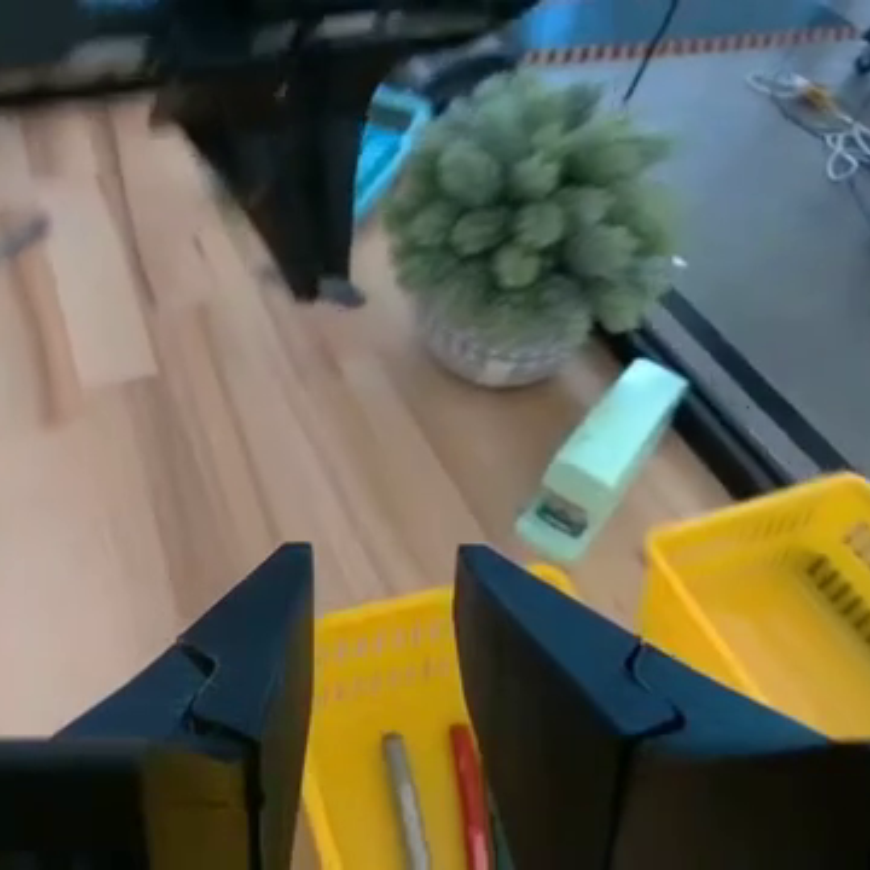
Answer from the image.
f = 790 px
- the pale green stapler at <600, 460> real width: 0.032 meters
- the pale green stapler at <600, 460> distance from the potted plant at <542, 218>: 0.106 meters
